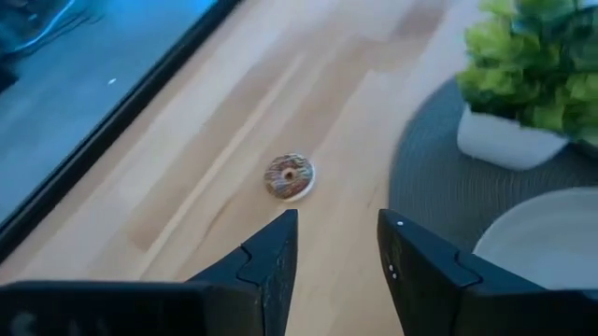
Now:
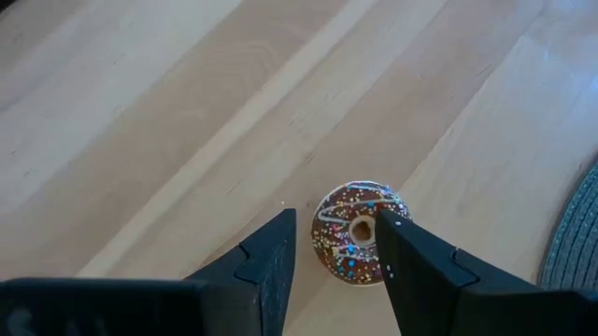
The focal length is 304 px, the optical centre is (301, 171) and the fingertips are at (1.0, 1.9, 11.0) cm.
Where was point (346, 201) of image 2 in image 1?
[278, 161]
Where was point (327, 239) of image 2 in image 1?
[269, 179]
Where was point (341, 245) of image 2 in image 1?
[275, 180]
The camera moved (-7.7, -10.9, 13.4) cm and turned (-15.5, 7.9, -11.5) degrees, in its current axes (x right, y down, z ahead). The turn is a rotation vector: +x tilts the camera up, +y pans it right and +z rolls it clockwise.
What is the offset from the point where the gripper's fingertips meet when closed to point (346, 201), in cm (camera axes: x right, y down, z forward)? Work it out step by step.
Match in image 1: (278, 161)
Lens distortion: small
Corrected for the turn = (278, 161) rotated by (15.5, -7.9, 11.5) degrees = (244, 66)
Disparity in y = 66 - 201 = -135 px
Pixels from centre = 66 - 171 = -105 px
Depth = (focal length * move down - pixels from centre * move ahead) / disparity = (304 * (-10.9) - (-105) * 13.4) / (-135) = (-3313.6 - (-1407)) / (-135) = -1906.6 / (-135) = 14.1 cm
Right of the camera = (x - centre x) * depth / focal length = (346 - 301) * 14.1 / 304 = 2.1 cm
Down from the camera = (y - centre y) * depth / focal length = (201 - 171) * 14.1 / 304 = 1.4 cm
From the fingertips = (right, down, depth) - fingertips = (2.1, 1.4, 14.1) - (1.0, 1.9, 11.0) = (1.1, -0.5, 3.1) cm
Between the fingers? no
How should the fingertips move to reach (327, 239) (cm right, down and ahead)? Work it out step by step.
Match in image 1: (269, 179)
Lens distortion: small
Corrected for the turn = (269, 179) rotated by (15.5, -7.9, 11.5) degrees = (231, 83)
Disparity in y = 83 - 239 = -156 px
Pixels from centre = 83 - 171 = -88 px
Depth = (focal length * move down - pixels from centre * move ahead) / disparity = (304 * (-10.9) - (-88) * 13.4) / (-156) = (-3313.6 - (-1179.2)) / (-156) = -2134.4 / (-156) = 13.7 cm
Right of the camera = (x - centre x) * depth / focal length = (327 - 301) * 13.7 / 304 = 1.2 cm
Down from the camera = (y - centre y) * depth / focal length = (239 - 171) * 13.7 / 304 = 3.1 cm
From the fingertips = (right, down, depth) - fingertips = (1.2, 3.1, 13.7) - (1.0, 1.9, 11.0) = (0.2, 1.2, 2.7) cm
Between the fingers? no
